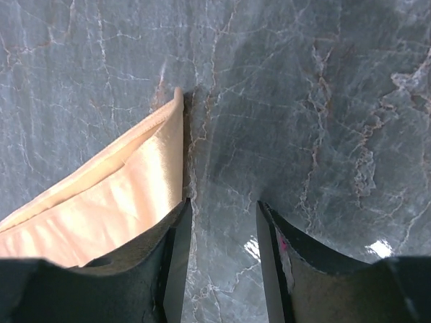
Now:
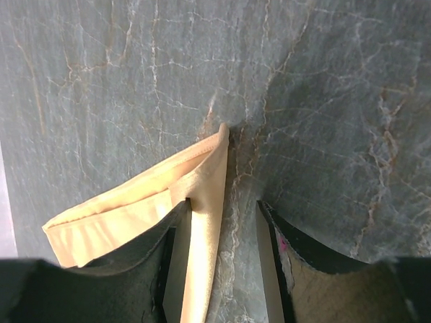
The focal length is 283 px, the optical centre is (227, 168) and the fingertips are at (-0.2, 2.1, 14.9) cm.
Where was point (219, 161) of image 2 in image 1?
[176, 127]
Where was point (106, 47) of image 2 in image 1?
[48, 25]
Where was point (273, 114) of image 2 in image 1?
[222, 74]
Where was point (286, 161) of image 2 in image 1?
[236, 120]
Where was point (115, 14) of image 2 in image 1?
out of view
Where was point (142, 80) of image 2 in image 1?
[90, 56]
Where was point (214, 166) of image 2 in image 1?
[172, 134]
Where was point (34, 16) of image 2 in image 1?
out of view
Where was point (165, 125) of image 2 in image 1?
[117, 100]
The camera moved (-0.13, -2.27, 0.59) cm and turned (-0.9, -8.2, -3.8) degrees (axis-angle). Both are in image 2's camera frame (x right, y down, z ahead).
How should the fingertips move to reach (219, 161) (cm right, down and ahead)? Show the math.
Match in image 1: (176, 127)
Lens distortion: small
With the camera's turn undone = (176, 127) rotated by (0.9, 8.2, 3.8) degrees = (220, 121)
Parallax in y = 121 − 161 = -40 px
Pixels from centre = 121 − 168 = -47 px
Depth = (focal length × move down − pixels from centre × move ahead) / parallax = (283 × (-2.27) − (-47) × 0.59) / (-40) = (-642.41 − (-27.73)) / (-40) = -614.68 / (-40) = 15.4 cm
Right of the camera = (x − centre x) × depth / focal length = (219 − 227) × 15.4 / 283 = -0.4 cm
Down from the camera = (y − centre y) × depth / focal length = (161 − 168) × 15.4 / 283 = -0.4 cm
From the fingertips = (right, down, depth) − fingertips = (-0.4, -0.4, 15.4) − (-0.2, 2.1, 14.9) = (-0.2, -2.5, 0.5) cm
Between the fingers? no
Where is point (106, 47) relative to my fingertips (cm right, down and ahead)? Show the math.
Match in image 1: (48, 25)
Lens distortion: small
With the camera's turn undone = (48, 25) rotated by (0.9, 8.2, 3.8) degrees = (108, 20)
Parallax in y = 20 − 47 = -27 px
Pixels from centre = 20 − 168 = -148 px
Depth = (focal length × move down − pixels from centre × move ahead) / parallax = (283 × (-2.27) − (-148) × 0.59) / (-27) = (-642.41 − (-87.32)) / (-27) = -555.09 / (-27) = 20.6 cm
Right of the camera = (x − centre x) × depth / focal length = (106 − 227) × 20.6 / 283 = -8.8 cm
Down from the camera = (y − centre y) × depth / focal length = (47 − 168) × 20.6 / 283 = -8.8 cm
From the fingertips = (right, down, depth) − fingertips = (-8.8, -8.8, 20.6) − (-0.2, 2.1, 14.9) = (-8.6, -10.9, 5.7) cm
Between the fingers? no
